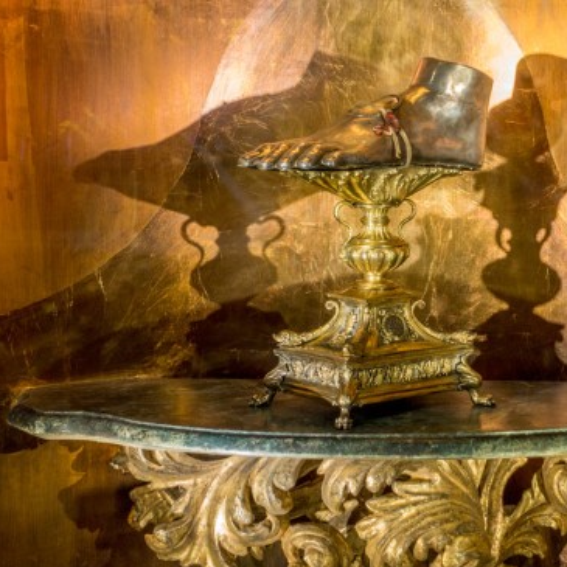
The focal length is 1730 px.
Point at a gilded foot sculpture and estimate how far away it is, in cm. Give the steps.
Pixel: (398, 126)
Opposite edges: (240, 163), (488, 101)
Size in the image = sqrt((488 - 240)^2 + (163 - 101)^2) = 256 px
Actual size ≈ 28.4 cm
Depth = focal length * actual size / size in the image = 1730 * 28.4 / 256 = 191.9 cm
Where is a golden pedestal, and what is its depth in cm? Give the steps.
Pixel: (373, 313)
Opposite edges: (348, 427), (382, 170)
Size in the image = sqrt((382 - 348)^2 + (427 - 170)^2) = 259 px
Actual size ≈ 29.1 cm
Depth = focal length * actual size / size in the image = 1730 * 29.1 / 259 = 194.4 cm
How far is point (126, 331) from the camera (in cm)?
215.3
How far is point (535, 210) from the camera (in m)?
2.192
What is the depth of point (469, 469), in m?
2.074
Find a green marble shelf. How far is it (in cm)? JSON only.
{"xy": [376, 423], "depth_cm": 186.7}
